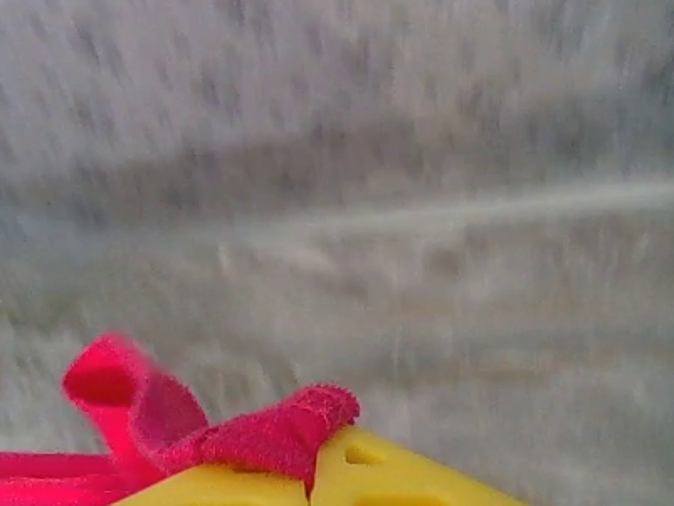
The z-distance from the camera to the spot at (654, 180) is 49 cm.
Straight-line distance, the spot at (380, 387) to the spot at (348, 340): 5 cm.
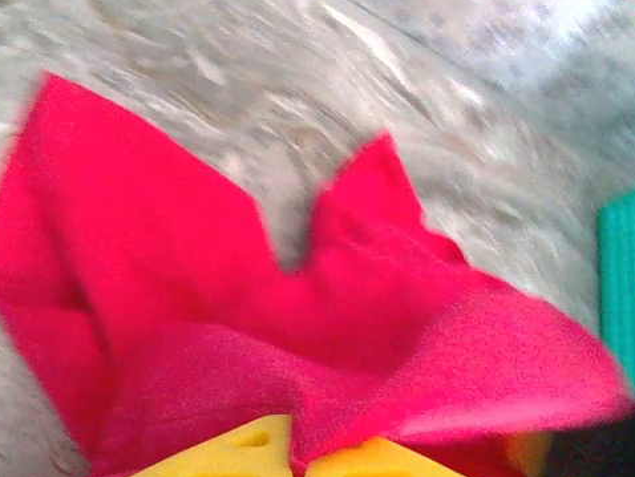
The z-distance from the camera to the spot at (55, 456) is 25 cm.
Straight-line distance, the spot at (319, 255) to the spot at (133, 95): 15 cm.
